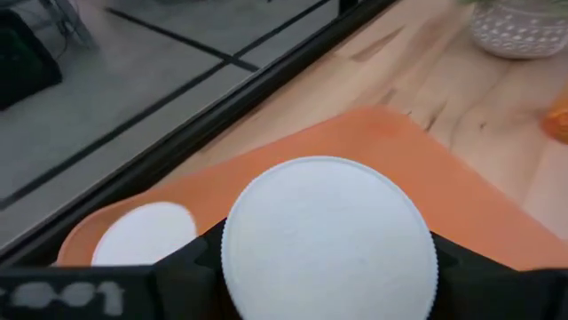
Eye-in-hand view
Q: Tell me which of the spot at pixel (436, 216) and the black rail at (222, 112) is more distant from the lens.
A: The more distant is the black rail at (222, 112).
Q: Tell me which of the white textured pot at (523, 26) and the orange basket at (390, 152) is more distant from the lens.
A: The more distant is the white textured pot.
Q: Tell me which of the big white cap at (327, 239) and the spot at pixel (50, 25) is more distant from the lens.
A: The more distant is the spot at pixel (50, 25).
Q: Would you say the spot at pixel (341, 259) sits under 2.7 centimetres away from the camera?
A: no
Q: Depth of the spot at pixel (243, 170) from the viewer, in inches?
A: I'd say 6.1 inches.
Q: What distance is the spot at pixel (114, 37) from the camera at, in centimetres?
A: It's about 263.4 centimetres away.
